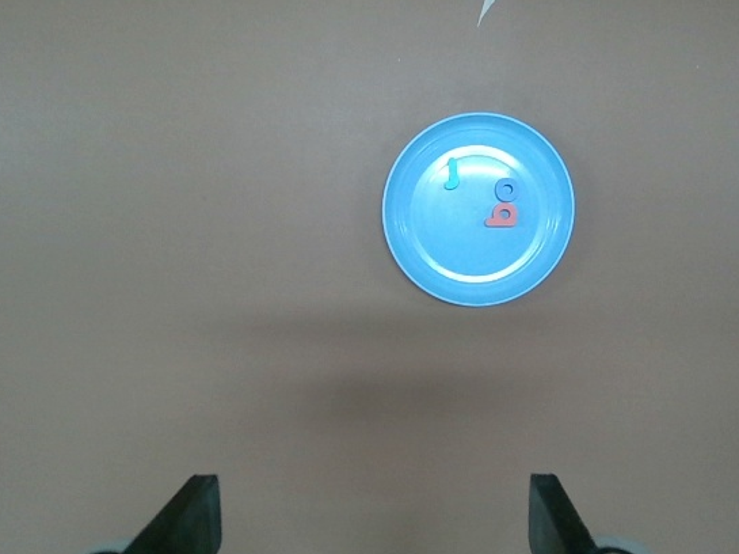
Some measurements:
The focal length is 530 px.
Prompt: Left or right of the claw is the blue plate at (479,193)?
Response: Right.

Prompt: How far must the end effector move forward until its tips are level with the blue plate? No need to be exact.
Response: 40cm.

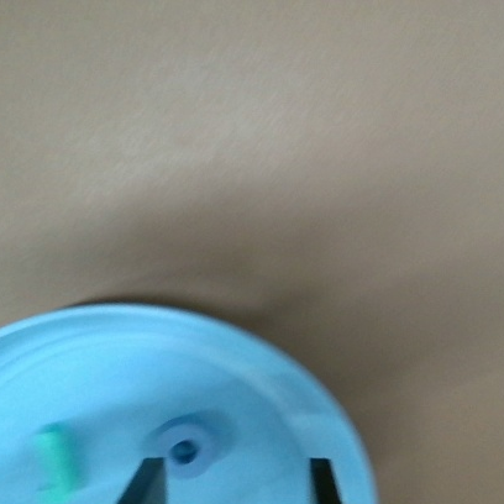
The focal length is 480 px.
Prompt: Left or right of the claw is the blue plate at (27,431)?
Response: Left.

Prompt: How far must the end effector move forward until its tips are level with the blue plate? No need to be exact.
Response: 3cm.

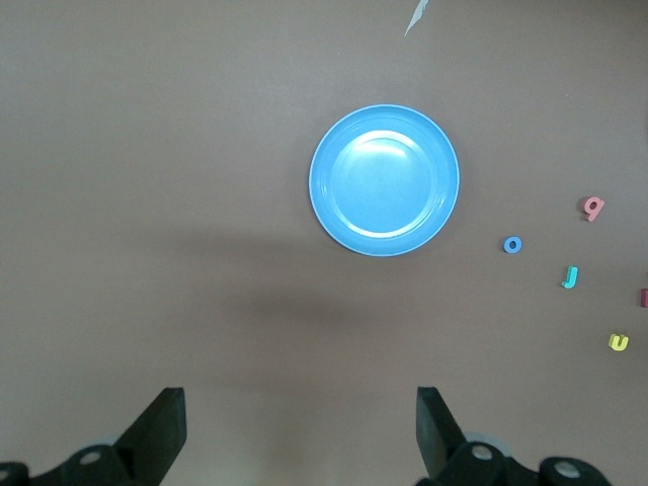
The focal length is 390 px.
Prompt: Left or right of the claw is the blue plate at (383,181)?
Response: Right.

Prompt: How far must the end effector move forward until its tips are level with the blue plate? No need to be exact.
Response: 38cm.

